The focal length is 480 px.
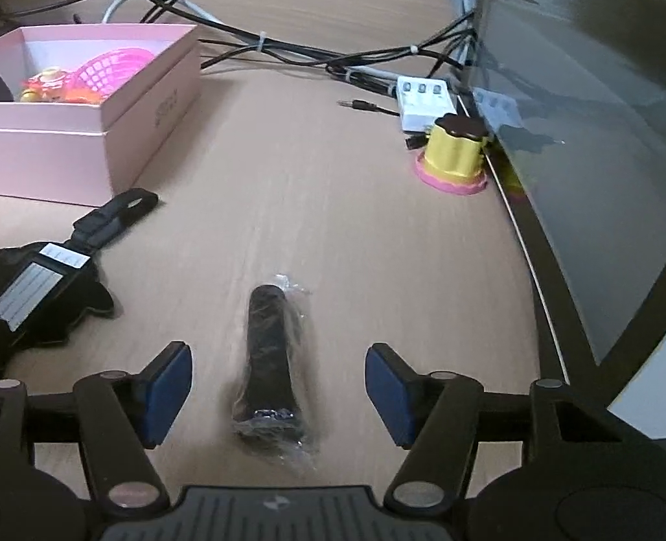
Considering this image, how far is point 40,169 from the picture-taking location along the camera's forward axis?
249 mm

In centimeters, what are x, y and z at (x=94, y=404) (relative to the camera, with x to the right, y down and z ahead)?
(-4.2, 2.5, 7.7)

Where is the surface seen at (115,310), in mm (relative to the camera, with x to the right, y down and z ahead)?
(-102, 20, 213)

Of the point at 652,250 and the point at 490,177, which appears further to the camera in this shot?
the point at 490,177

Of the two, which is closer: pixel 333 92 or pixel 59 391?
pixel 59 391

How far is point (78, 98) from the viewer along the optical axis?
32.0cm

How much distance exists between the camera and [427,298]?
0.818 ft

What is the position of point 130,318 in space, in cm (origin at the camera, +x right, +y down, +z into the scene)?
(-9.3, 2.3, 21.1)

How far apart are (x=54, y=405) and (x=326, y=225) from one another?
8.63 inches

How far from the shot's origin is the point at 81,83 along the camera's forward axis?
0.357m

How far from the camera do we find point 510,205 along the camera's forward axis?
28.4cm

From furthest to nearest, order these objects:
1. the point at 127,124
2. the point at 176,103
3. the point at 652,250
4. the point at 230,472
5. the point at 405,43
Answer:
the point at 405,43
the point at 176,103
the point at 127,124
the point at 230,472
the point at 652,250

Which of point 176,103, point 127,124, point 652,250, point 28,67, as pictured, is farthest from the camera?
point 28,67

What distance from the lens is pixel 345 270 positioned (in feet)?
0.845

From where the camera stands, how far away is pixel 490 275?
27.0 cm

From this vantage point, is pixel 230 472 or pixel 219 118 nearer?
pixel 230 472

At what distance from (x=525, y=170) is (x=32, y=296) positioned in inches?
11.01

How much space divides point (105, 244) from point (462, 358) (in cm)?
19.6

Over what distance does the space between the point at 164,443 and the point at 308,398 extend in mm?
61

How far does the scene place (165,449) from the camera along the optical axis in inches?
6.54

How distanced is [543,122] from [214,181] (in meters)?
0.208

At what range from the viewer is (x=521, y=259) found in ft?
0.938

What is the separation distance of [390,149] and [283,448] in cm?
26.2
